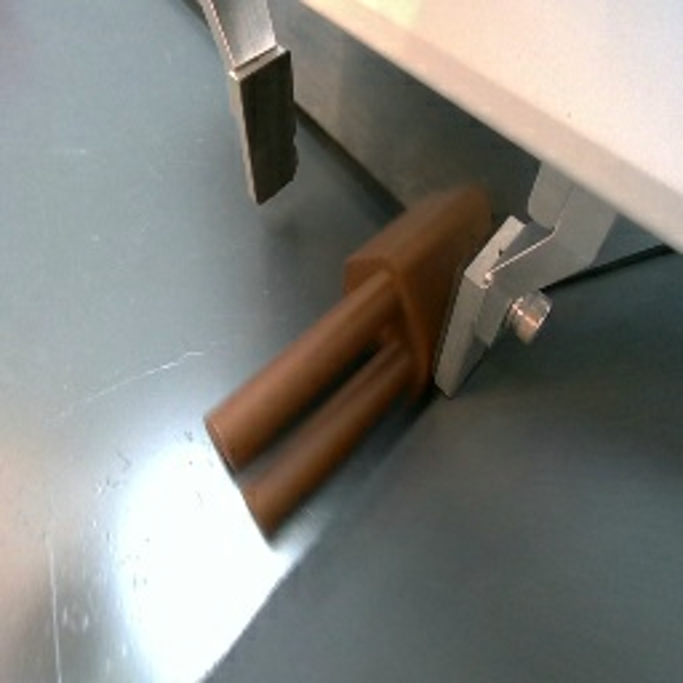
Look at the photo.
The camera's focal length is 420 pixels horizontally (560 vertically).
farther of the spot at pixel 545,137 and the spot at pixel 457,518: the spot at pixel 457,518
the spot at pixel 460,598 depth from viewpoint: 3.2 inches
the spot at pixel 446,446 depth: 4.5 inches
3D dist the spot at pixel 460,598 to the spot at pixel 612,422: 1.8 inches
